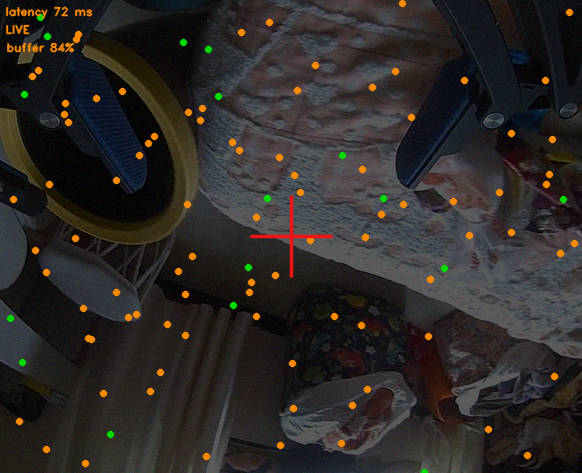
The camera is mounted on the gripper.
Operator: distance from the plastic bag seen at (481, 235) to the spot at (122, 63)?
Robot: It comes to 0.300 m.
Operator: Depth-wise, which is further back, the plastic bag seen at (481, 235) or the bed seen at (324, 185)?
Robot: My answer is the bed.
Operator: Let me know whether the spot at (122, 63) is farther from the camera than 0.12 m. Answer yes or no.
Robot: Yes
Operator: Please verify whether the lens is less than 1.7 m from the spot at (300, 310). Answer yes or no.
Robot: Yes
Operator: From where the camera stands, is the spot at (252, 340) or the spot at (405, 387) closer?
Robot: Looks like the spot at (405, 387).
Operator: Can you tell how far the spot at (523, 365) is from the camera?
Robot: Depth: 0.827 m.
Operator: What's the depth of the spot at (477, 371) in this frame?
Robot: Depth: 0.999 m.
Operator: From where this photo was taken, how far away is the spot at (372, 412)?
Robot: 0.915 m from the camera.
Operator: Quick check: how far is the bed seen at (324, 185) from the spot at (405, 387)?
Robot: It comes to 0.931 m.
